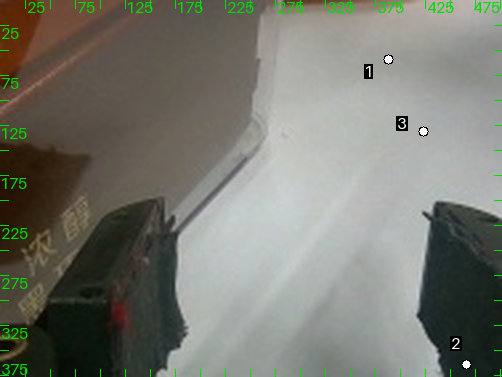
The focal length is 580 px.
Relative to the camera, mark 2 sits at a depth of 8.3 centimetres.
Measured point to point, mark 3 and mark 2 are 10.1 centimetres apart.
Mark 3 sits 17.2 centimetres from the camera.
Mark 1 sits 19.3 centimetres from the camera.
